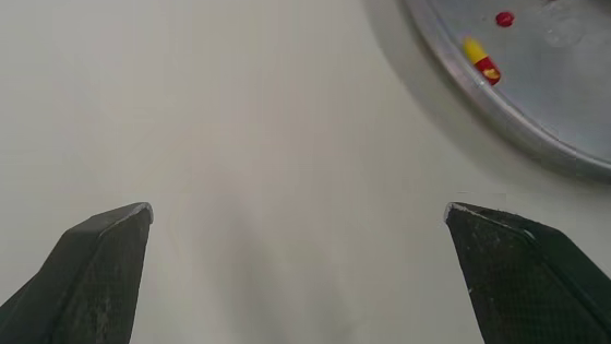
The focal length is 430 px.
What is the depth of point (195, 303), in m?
0.15
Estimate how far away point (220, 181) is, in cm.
16.3
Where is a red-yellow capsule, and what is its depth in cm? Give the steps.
Pixel: (474, 50)
Edge pixels: (465, 40), (497, 82)
Span in pixels = √((497 − 465)² + (82 − 40)²) = 53 px
Real span ≈ 2.1 cm
Depth = focal length × real span / span in pixels = 430 × 2.1 / 53 = 17.0 cm
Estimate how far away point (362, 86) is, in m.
0.17
